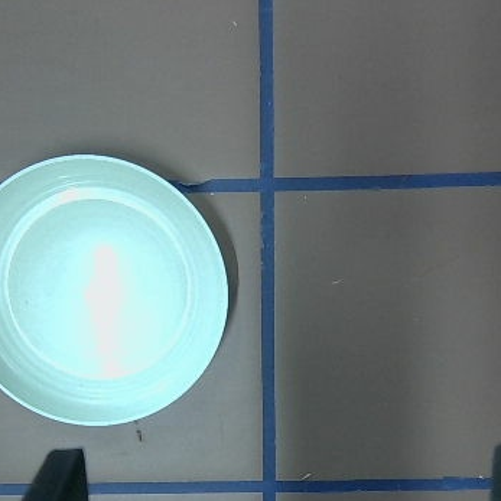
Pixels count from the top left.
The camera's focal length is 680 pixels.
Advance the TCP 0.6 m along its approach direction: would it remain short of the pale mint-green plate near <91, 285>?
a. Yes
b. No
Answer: b. No
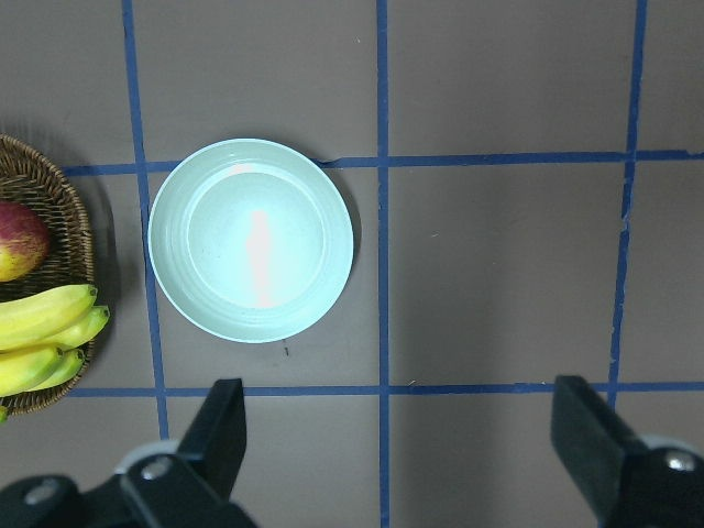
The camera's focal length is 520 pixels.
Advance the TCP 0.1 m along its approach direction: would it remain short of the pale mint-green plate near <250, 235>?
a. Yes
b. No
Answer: a. Yes
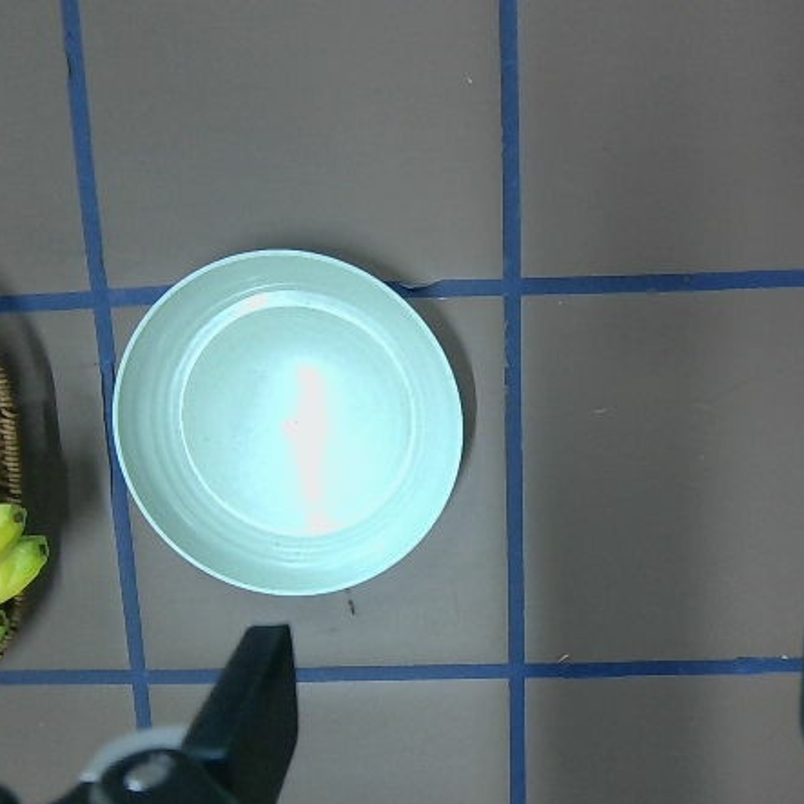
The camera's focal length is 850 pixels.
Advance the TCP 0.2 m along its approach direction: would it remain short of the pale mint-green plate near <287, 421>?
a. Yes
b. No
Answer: a. Yes
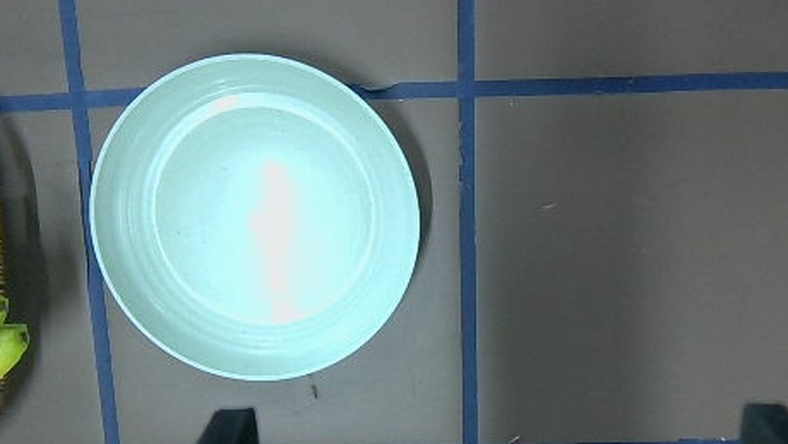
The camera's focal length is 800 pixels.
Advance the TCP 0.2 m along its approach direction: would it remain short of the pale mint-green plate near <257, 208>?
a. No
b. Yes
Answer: b. Yes
